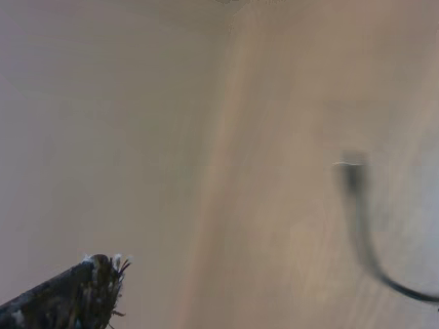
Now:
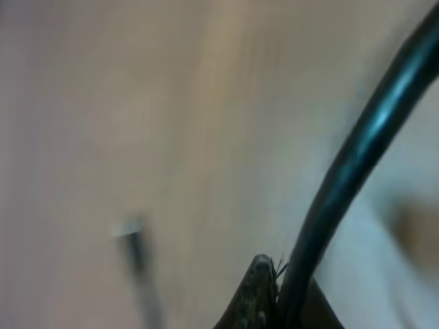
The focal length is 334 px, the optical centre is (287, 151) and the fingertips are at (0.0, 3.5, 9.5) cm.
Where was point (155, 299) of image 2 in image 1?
[365, 215]
